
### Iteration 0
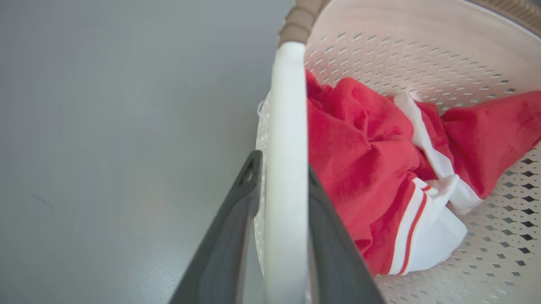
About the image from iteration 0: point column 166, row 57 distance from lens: 224 millimeters

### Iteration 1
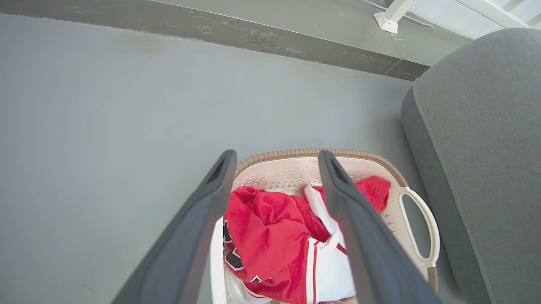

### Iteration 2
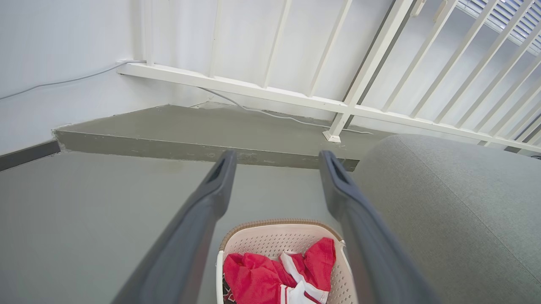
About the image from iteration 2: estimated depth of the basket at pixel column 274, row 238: 482 millimeters
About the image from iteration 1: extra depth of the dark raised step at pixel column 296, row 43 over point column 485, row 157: 161 millimeters
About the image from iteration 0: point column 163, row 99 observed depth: 221 millimeters
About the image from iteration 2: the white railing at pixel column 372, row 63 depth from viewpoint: 794 millimeters
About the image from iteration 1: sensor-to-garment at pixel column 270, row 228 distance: 260 millimeters
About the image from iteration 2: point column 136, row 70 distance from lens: 641 millimeters
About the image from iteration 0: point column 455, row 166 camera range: 194 millimeters
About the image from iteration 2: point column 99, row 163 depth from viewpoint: 621 millimeters
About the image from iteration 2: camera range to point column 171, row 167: 686 millimeters
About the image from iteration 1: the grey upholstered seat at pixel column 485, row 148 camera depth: 346 millimeters
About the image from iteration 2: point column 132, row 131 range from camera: 665 millimeters
